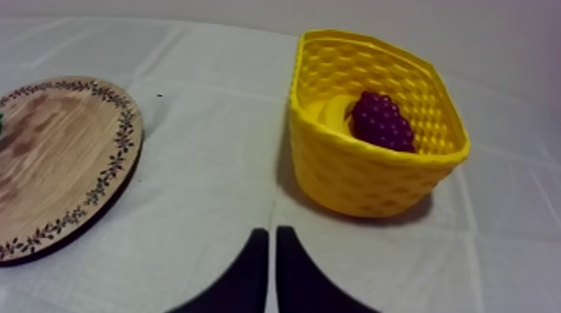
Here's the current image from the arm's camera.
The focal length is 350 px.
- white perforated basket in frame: No
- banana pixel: [331, 112]
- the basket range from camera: 287 mm
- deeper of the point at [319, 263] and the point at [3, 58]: The point at [3, 58]
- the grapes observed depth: 392 mm
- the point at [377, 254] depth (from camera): 311 mm
